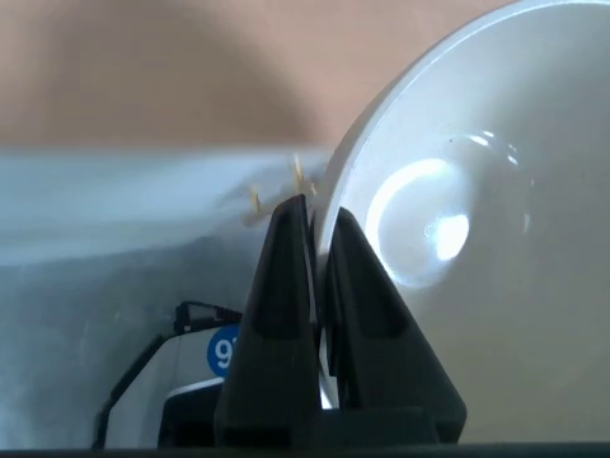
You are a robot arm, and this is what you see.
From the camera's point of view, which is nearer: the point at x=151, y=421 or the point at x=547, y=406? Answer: The point at x=547, y=406.
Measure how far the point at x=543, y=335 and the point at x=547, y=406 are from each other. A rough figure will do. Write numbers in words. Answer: One inch.
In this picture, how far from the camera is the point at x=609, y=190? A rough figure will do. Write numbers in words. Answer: Six inches.
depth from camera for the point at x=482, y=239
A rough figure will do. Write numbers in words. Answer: Seven inches.
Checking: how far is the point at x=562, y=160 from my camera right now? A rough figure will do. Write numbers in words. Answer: Seven inches.
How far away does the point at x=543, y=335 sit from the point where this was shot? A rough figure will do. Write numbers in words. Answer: Seven inches.
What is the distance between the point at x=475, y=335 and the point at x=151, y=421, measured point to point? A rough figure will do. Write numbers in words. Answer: Twenty-five inches.
